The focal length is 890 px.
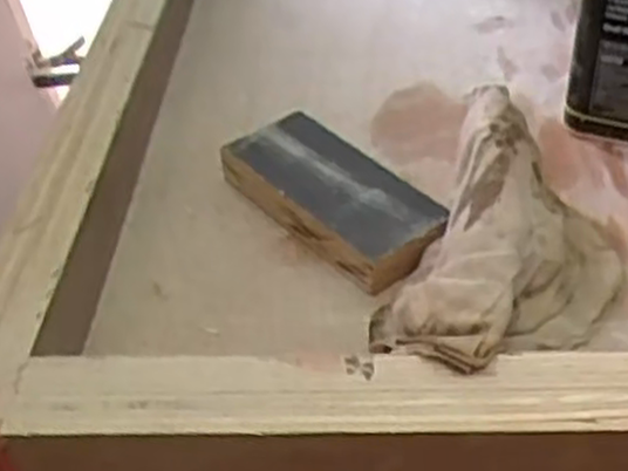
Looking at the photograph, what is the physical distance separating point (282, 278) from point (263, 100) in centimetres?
16.0

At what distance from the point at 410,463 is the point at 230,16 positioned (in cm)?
43.0

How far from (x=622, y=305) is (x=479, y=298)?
9.3 cm

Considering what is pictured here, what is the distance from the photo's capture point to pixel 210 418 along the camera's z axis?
30.9 centimetres

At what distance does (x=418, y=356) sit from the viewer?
31.9 cm

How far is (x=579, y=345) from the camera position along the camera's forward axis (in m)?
0.38

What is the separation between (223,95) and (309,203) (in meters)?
0.15

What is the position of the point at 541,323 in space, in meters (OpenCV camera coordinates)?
(0.097, 0.038, 0.379)

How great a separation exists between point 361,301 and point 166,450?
0.421 feet

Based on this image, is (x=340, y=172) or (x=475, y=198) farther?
(x=340, y=172)

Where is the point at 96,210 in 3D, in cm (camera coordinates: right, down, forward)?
(-10.3, -1.2, 42.3)

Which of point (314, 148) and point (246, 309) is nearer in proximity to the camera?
point (246, 309)

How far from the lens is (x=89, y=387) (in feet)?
1.07

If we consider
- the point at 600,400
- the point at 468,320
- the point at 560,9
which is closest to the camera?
the point at 600,400

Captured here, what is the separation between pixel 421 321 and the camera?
346mm

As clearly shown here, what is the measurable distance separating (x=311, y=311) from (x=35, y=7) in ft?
6.88

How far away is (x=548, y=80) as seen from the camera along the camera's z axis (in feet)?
1.76

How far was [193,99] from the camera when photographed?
56.0 centimetres

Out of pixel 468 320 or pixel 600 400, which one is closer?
pixel 600 400

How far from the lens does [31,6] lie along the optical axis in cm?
228.3

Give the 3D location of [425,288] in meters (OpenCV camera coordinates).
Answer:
(0.045, 0.022, 0.360)

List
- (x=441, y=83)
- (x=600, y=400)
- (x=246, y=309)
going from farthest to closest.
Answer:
(x=441, y=83) → (x=246, y=309) → (x=600, y=400)

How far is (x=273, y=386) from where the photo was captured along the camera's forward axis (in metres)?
0.32
